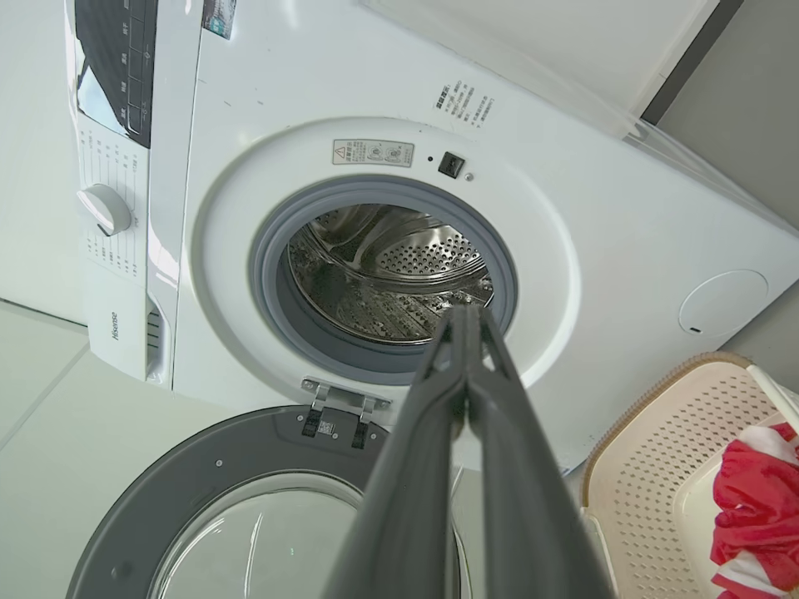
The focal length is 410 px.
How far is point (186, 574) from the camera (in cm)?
46.9
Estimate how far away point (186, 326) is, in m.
0.547
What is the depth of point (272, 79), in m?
0.359
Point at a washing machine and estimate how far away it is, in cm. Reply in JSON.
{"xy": [339, 188], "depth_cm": 44.2}
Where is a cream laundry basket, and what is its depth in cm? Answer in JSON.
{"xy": [650, 508], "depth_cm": 57.1}
